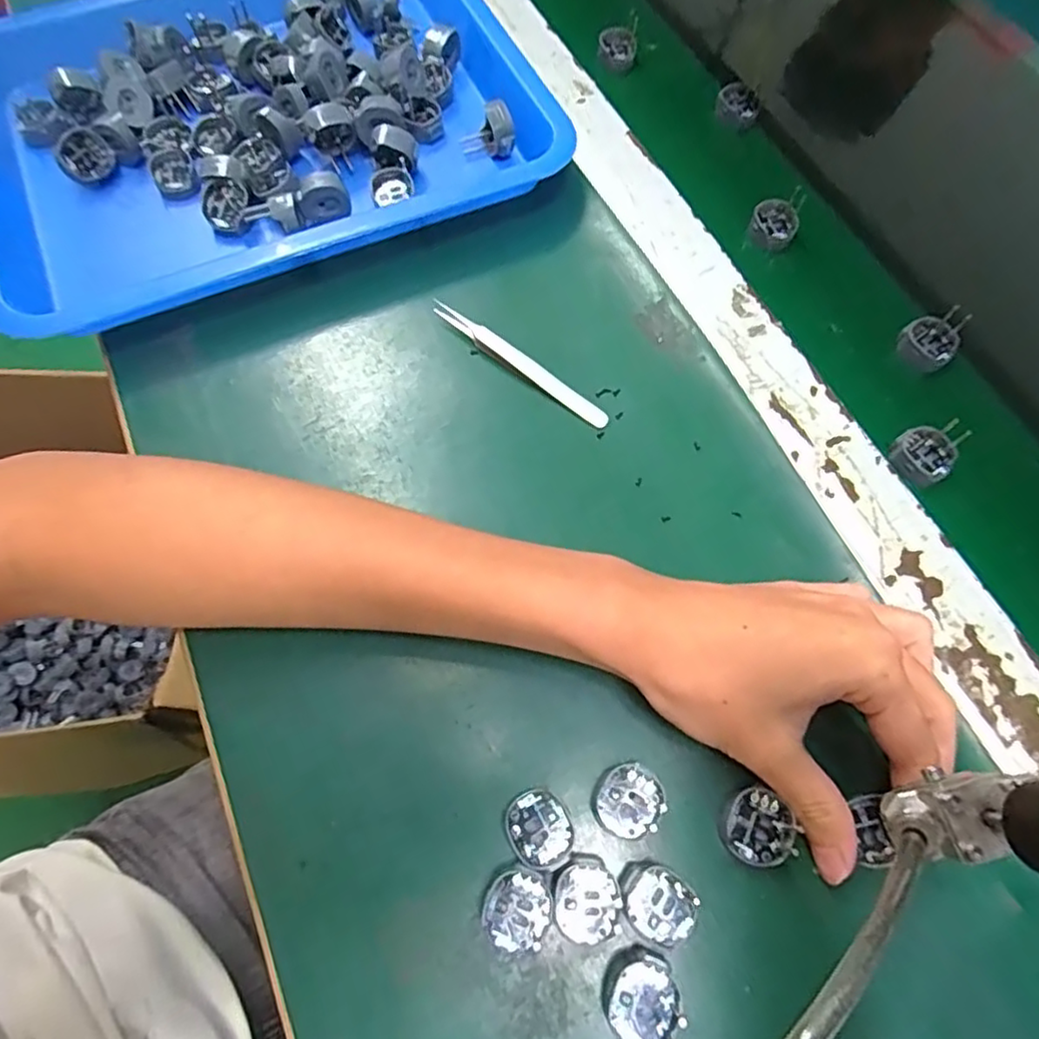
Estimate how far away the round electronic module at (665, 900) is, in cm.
24.2
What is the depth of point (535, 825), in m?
0.248
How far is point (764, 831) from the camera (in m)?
0.249
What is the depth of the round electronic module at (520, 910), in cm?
24.1
